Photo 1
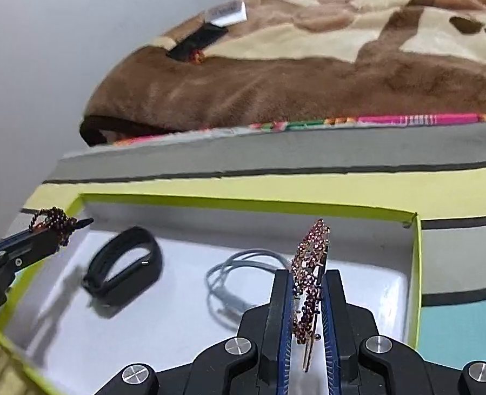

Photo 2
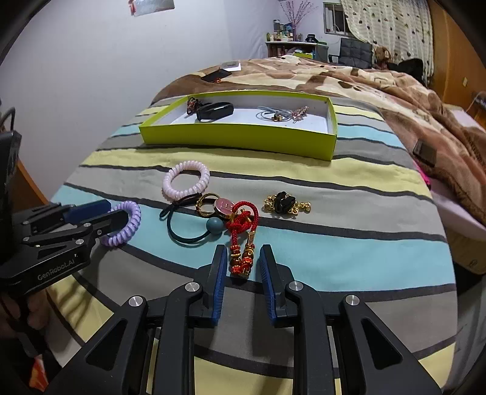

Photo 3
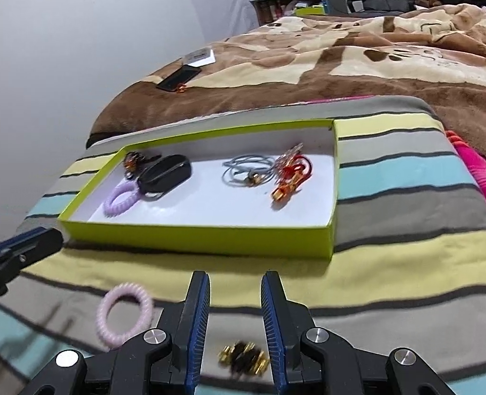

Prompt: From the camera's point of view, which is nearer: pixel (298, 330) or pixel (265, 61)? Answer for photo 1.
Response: Pixel (298, 330).

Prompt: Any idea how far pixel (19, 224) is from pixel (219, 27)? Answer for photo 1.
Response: roughly 69.1 centimetres

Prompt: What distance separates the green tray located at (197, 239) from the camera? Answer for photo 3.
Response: 21.3 centimetres, roughly.

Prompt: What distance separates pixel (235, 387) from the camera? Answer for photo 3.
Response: That's 13.8 centimetres.

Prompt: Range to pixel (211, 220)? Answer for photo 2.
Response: Somewhere near 13.9 centimetres.

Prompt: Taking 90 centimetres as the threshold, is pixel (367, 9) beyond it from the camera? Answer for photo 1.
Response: no

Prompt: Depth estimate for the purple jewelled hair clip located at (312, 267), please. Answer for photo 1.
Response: That's 13.3 centimetres.

